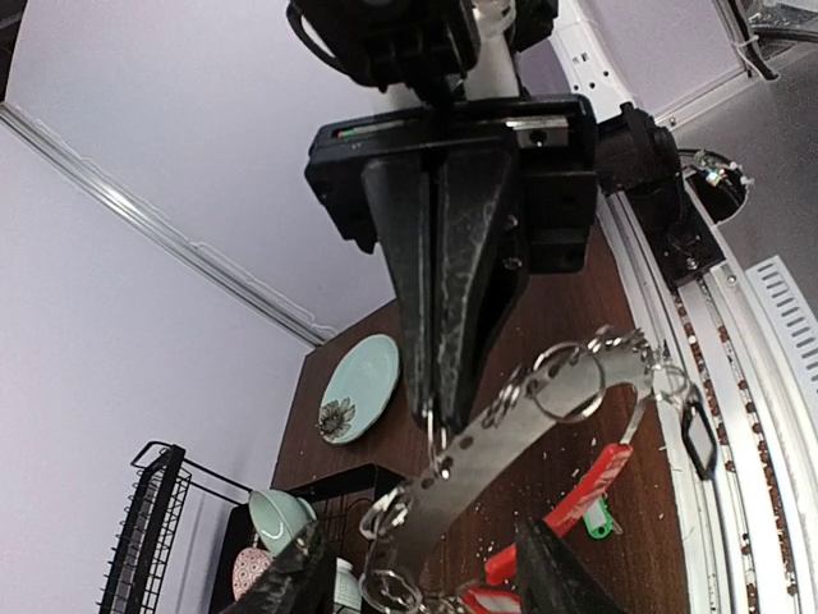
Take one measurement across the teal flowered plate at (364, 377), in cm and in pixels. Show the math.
Physical span ≈ 19.4 cm
Edge pixels: (333, 442), (387, 335)
Span in the image = √((387 - 333)² + (442 - 335)²) = 120 px
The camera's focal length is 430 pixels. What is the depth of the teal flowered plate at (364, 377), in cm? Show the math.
Depth = focal length × physical span / span in the image = 430 × 19.4 / 120 = 69.5 cm
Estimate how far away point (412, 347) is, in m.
0.111
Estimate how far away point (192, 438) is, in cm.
69.2
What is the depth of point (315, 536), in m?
0.076
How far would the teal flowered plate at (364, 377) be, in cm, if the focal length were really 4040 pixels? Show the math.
Depth = focal length × physical span / span in the image = 4040 × 19.4 / 120 = 653.1 cm
